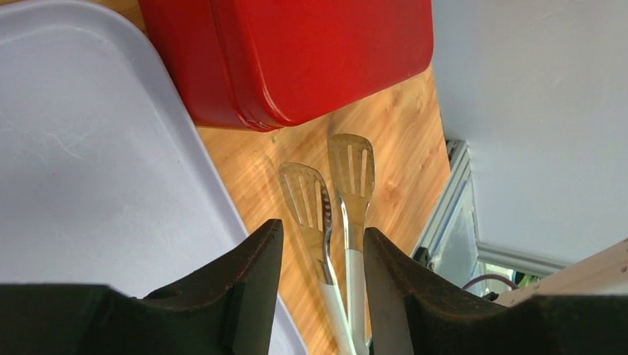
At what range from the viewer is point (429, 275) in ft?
0.293

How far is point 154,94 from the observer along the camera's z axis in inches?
7.11

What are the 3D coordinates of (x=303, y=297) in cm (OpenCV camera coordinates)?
(-0.9, 10.3, 30.6)

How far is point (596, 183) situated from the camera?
20.73 inches

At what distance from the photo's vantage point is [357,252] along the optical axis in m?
0.329

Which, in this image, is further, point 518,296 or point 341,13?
point 518,296

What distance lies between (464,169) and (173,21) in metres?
0.560

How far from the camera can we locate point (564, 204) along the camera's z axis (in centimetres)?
58.3

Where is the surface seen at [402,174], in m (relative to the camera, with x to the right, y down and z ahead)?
(0.105, -0.003, 0.423)

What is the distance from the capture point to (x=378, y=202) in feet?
1.271

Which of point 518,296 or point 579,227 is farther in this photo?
point 579,227

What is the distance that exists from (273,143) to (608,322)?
0.235 meters

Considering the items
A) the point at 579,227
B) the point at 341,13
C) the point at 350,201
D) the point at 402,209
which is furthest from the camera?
the point at 579,227

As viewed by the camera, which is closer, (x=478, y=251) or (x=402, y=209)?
(x=402, y=209)

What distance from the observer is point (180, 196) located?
202 millimetres

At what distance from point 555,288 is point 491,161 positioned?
350 millimetres

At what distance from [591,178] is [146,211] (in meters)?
0.609

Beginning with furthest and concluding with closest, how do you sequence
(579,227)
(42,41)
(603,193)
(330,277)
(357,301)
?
(579,227) → (603,193) → (357,301) → (330,277) → (42,41)

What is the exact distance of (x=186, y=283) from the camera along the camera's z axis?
0.266ft

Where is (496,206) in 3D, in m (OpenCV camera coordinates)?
(0.349, 0.057, 0.673)

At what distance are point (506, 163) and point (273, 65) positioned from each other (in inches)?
21.92

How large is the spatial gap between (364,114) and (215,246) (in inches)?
7.57

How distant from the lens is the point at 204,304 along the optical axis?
0.062 meters
